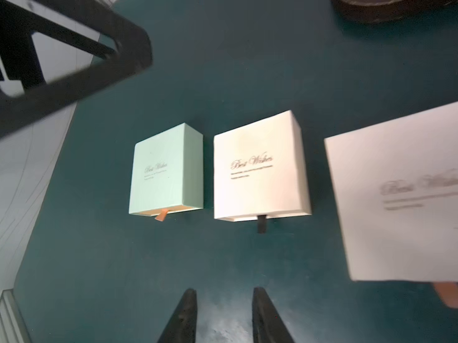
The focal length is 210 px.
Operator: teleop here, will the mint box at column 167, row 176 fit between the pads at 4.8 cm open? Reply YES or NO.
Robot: NO
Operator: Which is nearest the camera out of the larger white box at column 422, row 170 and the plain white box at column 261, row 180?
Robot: The larger white box
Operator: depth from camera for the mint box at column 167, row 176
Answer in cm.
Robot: 24.3 cm
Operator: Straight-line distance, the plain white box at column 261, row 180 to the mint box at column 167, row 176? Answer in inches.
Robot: 4.5 in
